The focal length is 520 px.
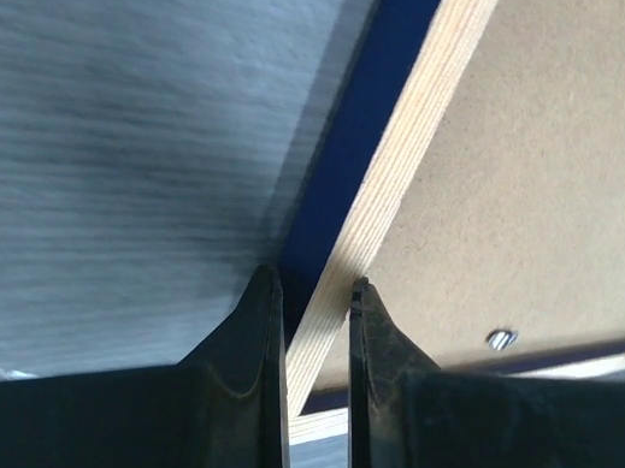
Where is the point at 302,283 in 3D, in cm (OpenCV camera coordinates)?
(-0.2, 1.3, 14.2)

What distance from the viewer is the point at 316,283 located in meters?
0.139

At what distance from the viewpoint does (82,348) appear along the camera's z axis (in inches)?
5.34

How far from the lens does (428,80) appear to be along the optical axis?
4.65 inches

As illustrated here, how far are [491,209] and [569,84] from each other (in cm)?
4.5

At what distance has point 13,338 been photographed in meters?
0.125

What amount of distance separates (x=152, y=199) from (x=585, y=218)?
6.64 inches

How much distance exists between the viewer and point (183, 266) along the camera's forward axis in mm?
135

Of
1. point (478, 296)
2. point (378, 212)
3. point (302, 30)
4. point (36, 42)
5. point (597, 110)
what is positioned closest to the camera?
point (36, 42)

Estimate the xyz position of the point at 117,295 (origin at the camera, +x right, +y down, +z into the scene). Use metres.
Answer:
(-0.048, 0.015, 0.131)

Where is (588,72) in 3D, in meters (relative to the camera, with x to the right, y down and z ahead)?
(0.084, -0.049, 0.153)

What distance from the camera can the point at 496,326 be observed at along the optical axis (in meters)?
0.223

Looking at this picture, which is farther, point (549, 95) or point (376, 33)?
point (549, 95)

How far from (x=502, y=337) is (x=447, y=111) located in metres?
0.134

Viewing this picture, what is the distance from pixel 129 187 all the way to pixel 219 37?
0.038 m

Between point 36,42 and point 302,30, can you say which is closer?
point 36,42

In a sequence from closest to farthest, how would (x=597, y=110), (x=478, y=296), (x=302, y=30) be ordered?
(x=302, y=30) → (x=597, y=110) → (x=478, y=296)

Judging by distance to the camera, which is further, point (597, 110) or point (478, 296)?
point (478, 296)

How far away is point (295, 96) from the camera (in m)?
0.121

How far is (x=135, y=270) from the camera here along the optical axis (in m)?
0.129

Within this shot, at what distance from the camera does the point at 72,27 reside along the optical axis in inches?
3.67

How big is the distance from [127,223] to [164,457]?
0.093 metres

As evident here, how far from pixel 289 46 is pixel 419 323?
118mm
